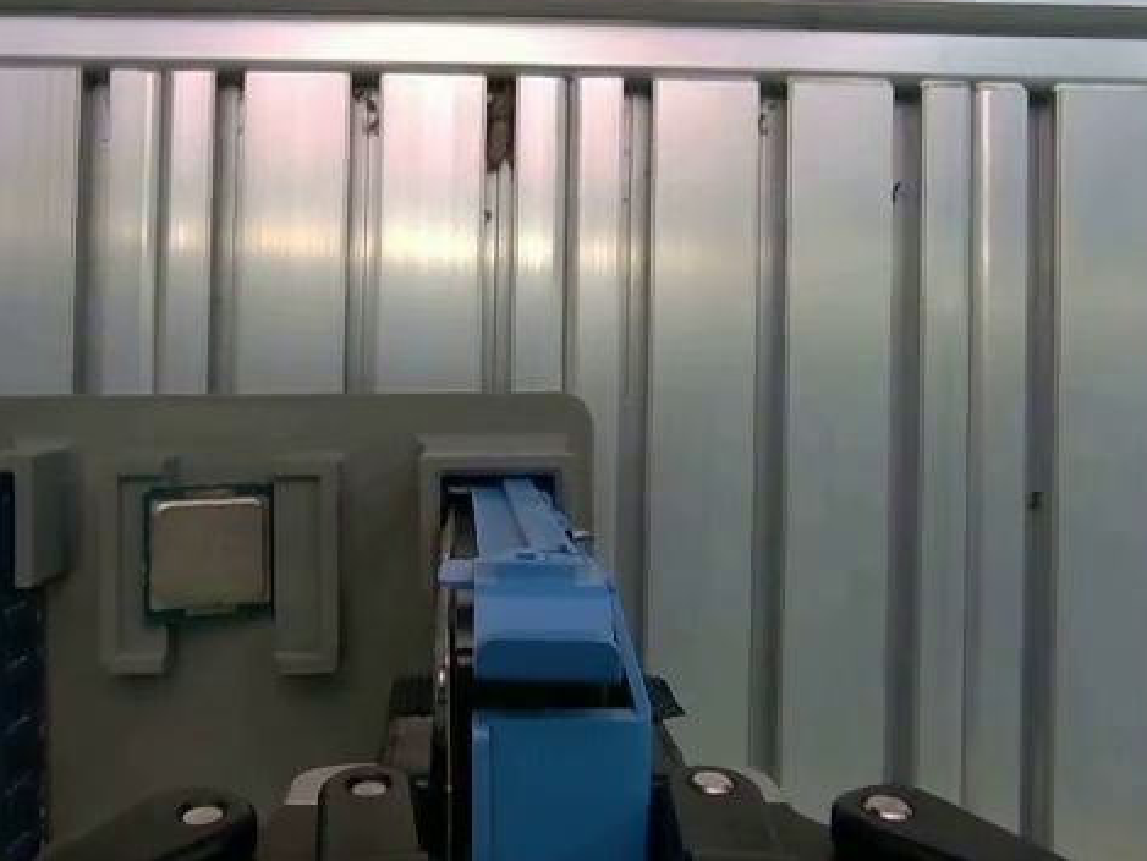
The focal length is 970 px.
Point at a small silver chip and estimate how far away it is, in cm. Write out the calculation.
Pixel: (209, 566)
Edge pixels: (206, 492), (209, 612)
Apparent size = sqrt((209 - 206)^2 + (612 - 492)^2) = 120 px
Physical size ≈ 3.3 cm
Distance from the camera = focal length * physical size / apparent size = 970 * 3.3 / 120 = 26.7 cm
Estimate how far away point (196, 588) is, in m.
0.27
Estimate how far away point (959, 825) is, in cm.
10.8
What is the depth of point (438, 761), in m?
0.13
